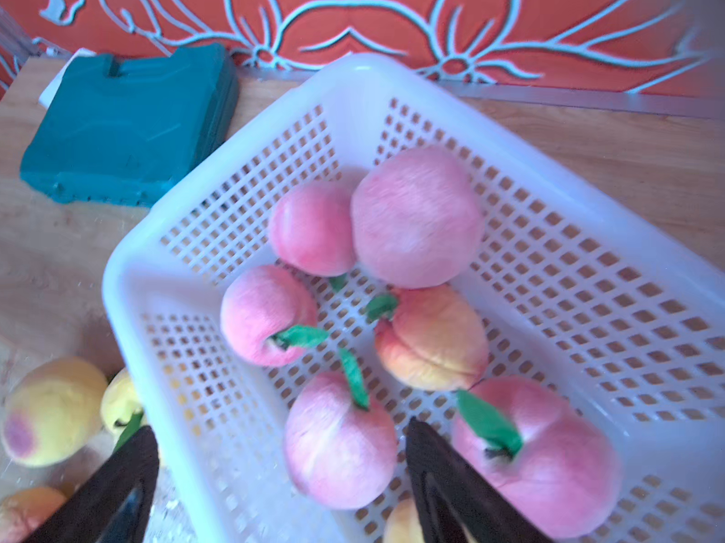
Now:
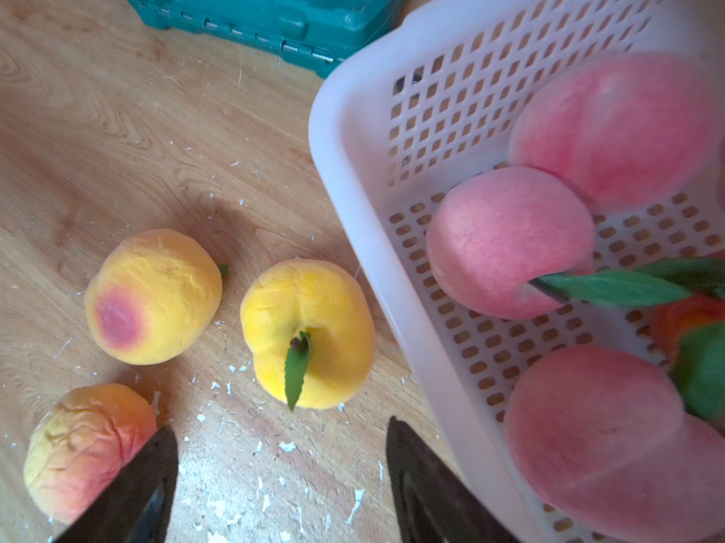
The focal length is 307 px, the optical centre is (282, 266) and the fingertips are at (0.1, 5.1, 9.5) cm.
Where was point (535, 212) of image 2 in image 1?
[247, 300]
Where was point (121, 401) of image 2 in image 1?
[35, 498]
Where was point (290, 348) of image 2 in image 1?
[127, 424]
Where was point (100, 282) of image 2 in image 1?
[4, 411]
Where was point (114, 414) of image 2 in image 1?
[27, 509]
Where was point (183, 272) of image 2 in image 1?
[61, 388]
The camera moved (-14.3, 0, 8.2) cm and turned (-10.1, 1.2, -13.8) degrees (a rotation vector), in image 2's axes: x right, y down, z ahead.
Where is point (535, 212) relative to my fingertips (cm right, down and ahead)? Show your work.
In image 1: (247, 300)
Lens distortion: small
Without the rotation = (247, 300) rotated by (10.1, -1.2, 13.8) degrees = (240, 236)
Disparity in x = 240 - 535 = -295 px
Pixels from centre = 240 - 282 = -42 px
Depth = (focal length × move right - pixels from centre × move ahead) / disparity = (307 × (-14.3) - (-42) × 8.2) / (-295) = (-4390.1 - (-344.4)) / (-295) = -4045.7 / (-295) = 13.7 cm
Right of the camera = (x - centre x) × depth / focal length = (535 - 282) × 13.7 / 307 = 11.3 cm
Down from the camera = (y - centre y) × depth / focal length = (212 - 266) × 13.7 / 307 = -2.4 cm
Offset = (right, down, depth) - fingertips = (11.3, -2.4, 13.7) - (0.1, 5.1, 9.5) = (11.2, -7.5, 4.2) cm
Is that point where the fingertips would close? no
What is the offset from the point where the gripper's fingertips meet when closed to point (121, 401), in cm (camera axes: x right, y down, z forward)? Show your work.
In image 1: (35, 498)
Lens distortion: small
Without the rotation = (35, 498) rotated by (10.1, -1.2, 13.8) degrees = (9, 367)
Disparity in x = 9 - 121 = -112 px
Pixels from centre = 9 - 282 = -273 px
Depth = (focal length × move right - pixels from centre × move ahead) / disparity = (307 × (-14.3) - (-273) × 8.2) / (-112) = (-4390.1 - (-2238.6)) / (-112) = -2151.5 / (-112) = 19.2 cm
Right of the camera ≈ -10.1 cm
Down from the camera ≈ 7.9 cm
Offset = (right, down, depth) - fingertips = (-10.1, 7.9, 19.2) - (0.1, 5.1, 9.5) = (-10.2, 2.8, 9.7) cm
Is that point where the fingertips would close? no
